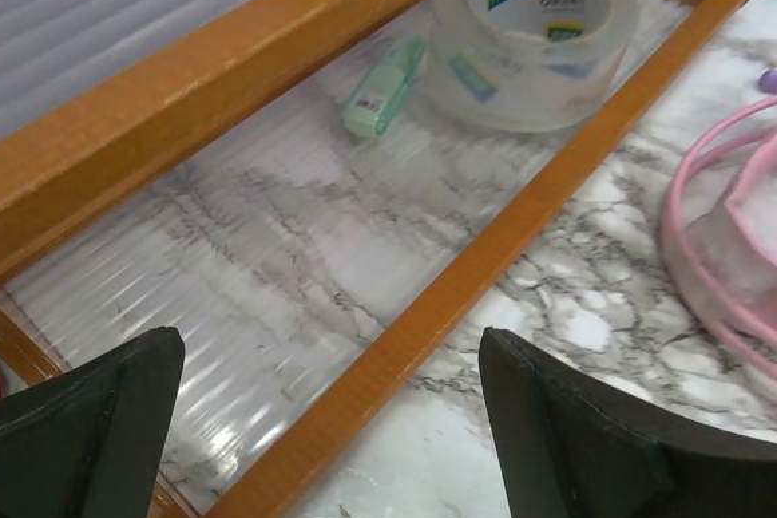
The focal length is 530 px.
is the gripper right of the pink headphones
no
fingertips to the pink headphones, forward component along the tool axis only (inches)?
Estimated 2.8 in.
